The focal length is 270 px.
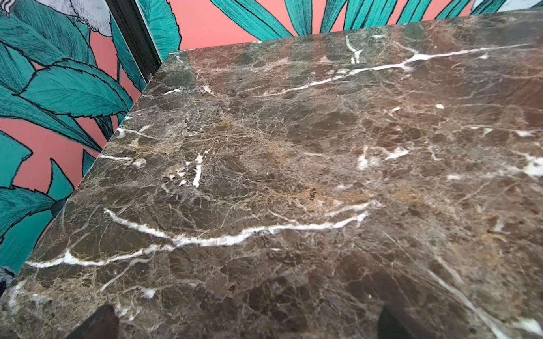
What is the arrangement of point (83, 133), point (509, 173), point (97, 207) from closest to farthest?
point (509, 173) < point (97, 207) < point (83, 133)

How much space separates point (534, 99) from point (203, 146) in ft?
0.989

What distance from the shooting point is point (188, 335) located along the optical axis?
0.164 metres

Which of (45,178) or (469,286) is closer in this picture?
(469,286)

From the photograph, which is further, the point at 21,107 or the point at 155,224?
the point at 21,107

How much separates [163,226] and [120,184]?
0.250ft

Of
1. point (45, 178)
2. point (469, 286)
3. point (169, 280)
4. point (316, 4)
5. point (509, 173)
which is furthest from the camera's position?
point (316, 4)

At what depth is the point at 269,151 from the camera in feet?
0.842

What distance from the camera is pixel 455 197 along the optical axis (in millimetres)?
204

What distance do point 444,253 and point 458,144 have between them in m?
0.097

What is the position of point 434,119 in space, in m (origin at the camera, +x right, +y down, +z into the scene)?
(0.145, -0.042, 0.255)

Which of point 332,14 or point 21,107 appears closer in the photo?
point 21,107

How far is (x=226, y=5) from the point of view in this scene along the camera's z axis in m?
0.387

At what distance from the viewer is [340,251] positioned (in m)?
0.188

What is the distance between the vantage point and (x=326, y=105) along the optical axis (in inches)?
11.37

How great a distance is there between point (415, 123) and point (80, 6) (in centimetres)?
42.3

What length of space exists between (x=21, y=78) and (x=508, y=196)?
17.45 inches

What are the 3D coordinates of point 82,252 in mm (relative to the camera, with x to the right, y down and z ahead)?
(-159, 65, 209)

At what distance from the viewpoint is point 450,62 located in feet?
1.001

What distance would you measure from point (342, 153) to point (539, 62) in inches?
8.59

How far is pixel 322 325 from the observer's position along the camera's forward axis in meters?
0.161

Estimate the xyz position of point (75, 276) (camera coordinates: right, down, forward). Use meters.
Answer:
(-0.155, 0.079, 0.197)

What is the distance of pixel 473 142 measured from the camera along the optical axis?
0.765 ft
